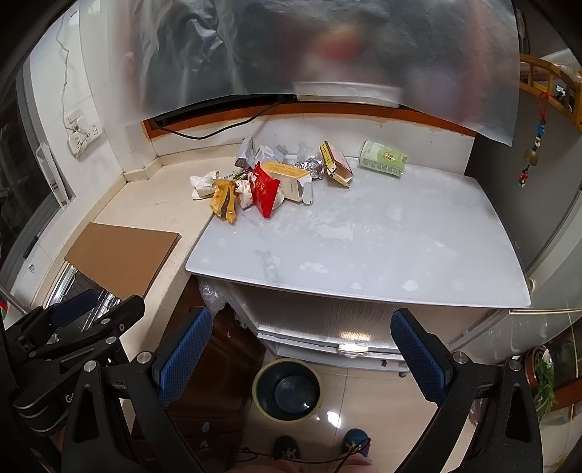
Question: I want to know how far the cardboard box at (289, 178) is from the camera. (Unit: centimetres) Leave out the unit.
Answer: 41

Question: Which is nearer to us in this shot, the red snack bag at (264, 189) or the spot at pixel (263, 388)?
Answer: red snack bag at (264, 189)

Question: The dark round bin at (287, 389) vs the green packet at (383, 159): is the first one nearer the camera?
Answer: Nope

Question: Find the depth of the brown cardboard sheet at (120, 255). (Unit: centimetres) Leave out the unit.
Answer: 38

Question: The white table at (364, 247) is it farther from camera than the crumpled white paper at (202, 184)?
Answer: Nope

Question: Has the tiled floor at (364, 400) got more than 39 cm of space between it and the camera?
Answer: Yep

